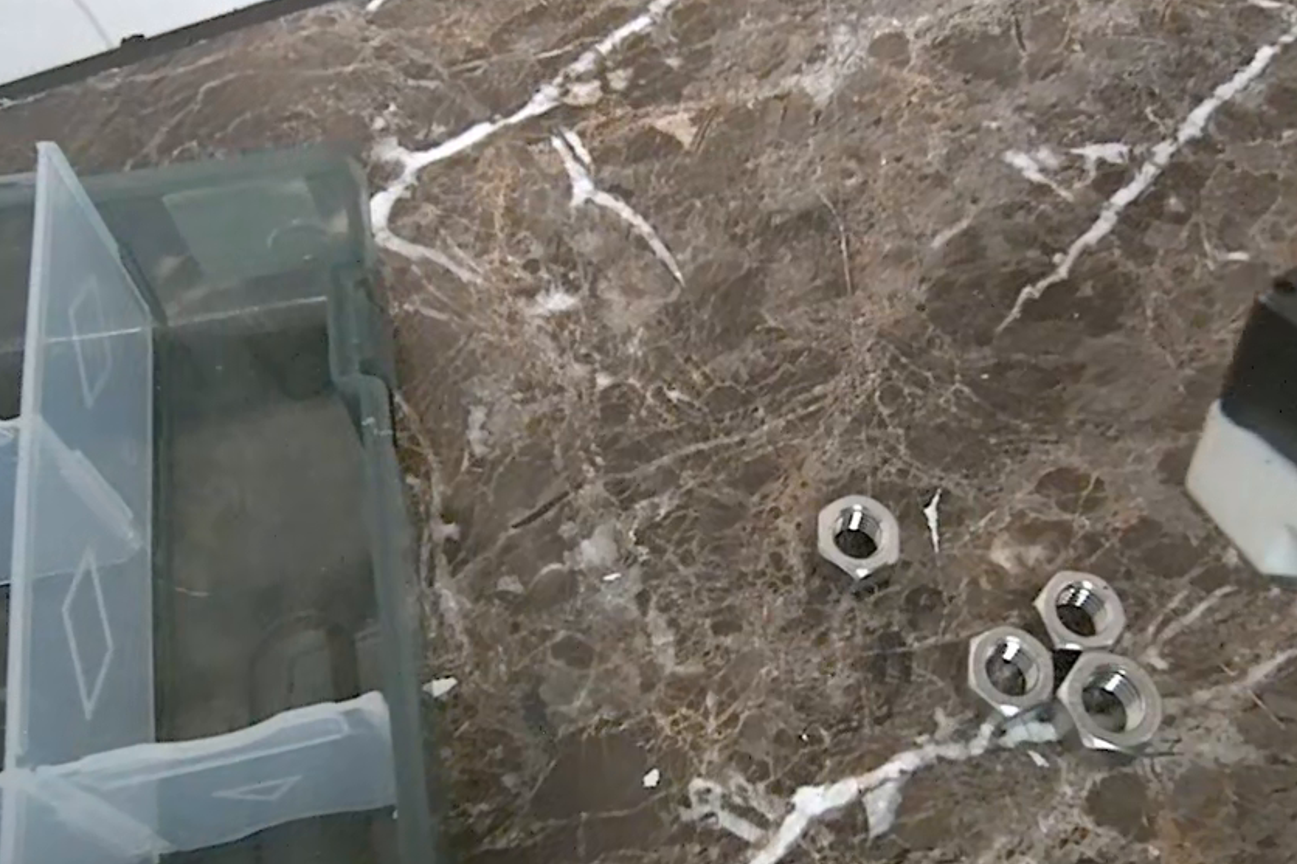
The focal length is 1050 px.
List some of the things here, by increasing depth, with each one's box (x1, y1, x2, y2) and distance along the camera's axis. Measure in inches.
dark metal nut: [1036, 569, 1126, 655]; 10.8 in
dark metal nut: [816, 495, 901, 583]; 11.1 in

